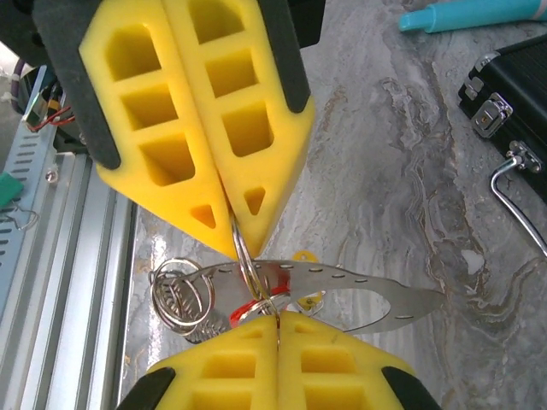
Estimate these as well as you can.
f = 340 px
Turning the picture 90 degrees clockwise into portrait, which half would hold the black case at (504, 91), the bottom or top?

Bottom.

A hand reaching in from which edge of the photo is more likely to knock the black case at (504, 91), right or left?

Right.

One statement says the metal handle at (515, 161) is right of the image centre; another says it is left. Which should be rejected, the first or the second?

The second.

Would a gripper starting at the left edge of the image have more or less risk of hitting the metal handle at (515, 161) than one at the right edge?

Less.

